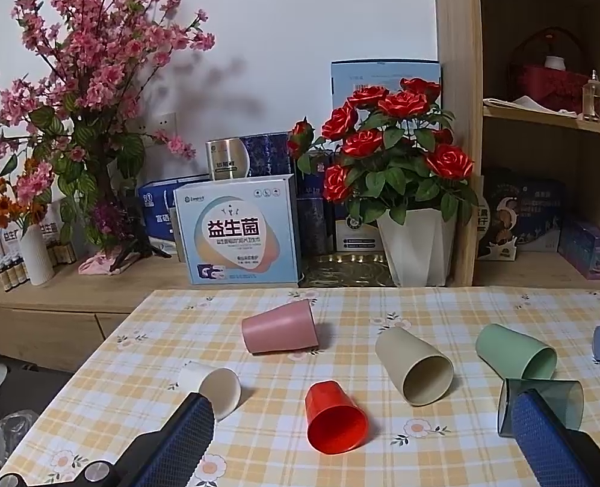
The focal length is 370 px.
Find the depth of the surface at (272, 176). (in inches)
It's 31.9 in away.
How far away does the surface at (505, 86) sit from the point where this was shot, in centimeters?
Approximately 80.2 cm.
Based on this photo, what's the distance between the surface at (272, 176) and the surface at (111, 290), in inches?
About 21.6 in apart.
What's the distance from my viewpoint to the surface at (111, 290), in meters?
Roughly 0.931 m from the viewpoint.
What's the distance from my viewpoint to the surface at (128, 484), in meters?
That's 0.065 m.
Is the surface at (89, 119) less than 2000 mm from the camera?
Yes
